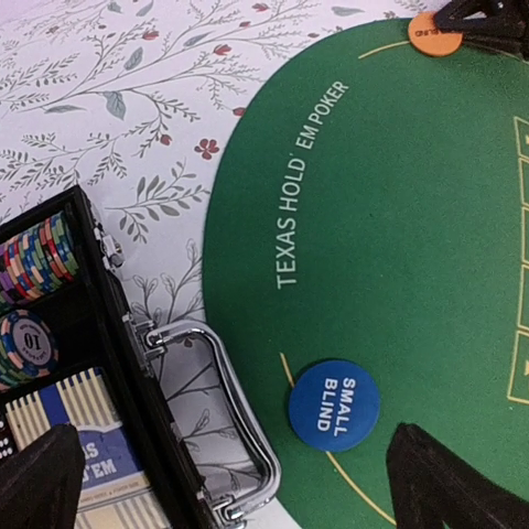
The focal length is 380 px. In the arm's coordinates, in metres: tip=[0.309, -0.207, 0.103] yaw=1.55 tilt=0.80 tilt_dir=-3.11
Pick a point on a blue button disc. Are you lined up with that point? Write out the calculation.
Blue button disc: pixel (336, 401)
Spot straight below the gripper: (245, 423)
Offset right in the image: about 0.048 m
Offset up in the image: about 0.010 m
Image right, in the arm's axes = (cos(yaw), sin(yaw)) = (cos(1.55), sin(1.55)) = (0.021, 1.000)
Image up, in the arm's axes = (-sin(yaw), cos(yaw)) = (-1.000, 0.021)
Move = offset right * image right + offset up * image up = 0.048 * (0.021, 1.000) + 0.010 * (-1.000, 0.021) = (-0.009, 0.048) m
Target = tip + move = (0.309, -0.207) + (-0.009, 0.048) = (0.300, -0.159) m
Distance to move = sqrt((-0.009)^2 + 0.048^2) = 0.049 m
Lined up (within 0.02 m)? 0.049 >= 0.02, so no
